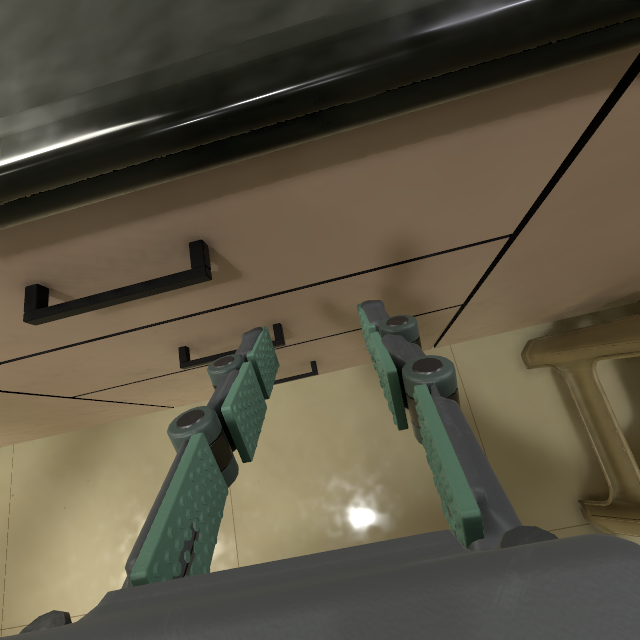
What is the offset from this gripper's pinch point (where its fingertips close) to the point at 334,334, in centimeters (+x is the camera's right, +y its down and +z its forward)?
(2.3, 0.6, 36.9)

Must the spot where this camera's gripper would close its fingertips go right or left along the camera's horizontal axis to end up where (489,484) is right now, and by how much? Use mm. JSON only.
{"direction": "right", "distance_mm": 37}

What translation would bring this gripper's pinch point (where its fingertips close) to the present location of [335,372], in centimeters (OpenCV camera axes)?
(4.1, 11.8, 73.7)

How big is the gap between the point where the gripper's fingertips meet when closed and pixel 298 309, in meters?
0.234

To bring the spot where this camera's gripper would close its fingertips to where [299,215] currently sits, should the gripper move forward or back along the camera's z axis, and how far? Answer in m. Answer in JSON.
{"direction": "forward", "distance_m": 0.066}

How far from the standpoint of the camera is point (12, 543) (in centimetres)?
90.8

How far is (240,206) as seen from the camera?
0.706 feet

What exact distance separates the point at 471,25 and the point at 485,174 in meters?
0.124

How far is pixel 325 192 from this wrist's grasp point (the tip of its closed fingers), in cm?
10.6

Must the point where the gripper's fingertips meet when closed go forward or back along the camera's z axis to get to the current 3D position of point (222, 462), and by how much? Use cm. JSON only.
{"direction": "back", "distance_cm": 5.3}

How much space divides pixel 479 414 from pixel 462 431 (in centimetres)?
83.3

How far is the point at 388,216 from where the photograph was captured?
258 mm

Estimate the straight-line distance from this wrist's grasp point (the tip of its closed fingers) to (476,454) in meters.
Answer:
0.096

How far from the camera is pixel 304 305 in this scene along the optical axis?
15.46 inches

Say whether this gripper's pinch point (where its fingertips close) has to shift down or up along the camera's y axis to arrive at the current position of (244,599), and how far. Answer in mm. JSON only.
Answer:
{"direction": "down", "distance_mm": 18}

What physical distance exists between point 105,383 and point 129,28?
50.1cm

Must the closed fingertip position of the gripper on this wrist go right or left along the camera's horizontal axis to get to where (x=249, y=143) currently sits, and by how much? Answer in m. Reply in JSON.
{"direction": "left", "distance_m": 0.027}

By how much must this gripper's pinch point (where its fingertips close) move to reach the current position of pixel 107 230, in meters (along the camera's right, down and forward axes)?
(-0.125, -0.069, 0.042)

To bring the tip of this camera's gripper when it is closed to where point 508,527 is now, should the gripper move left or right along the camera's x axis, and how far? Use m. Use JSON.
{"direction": "right", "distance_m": 0.036}

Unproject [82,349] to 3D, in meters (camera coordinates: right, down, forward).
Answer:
(-0.256, 0.032, 0.384)
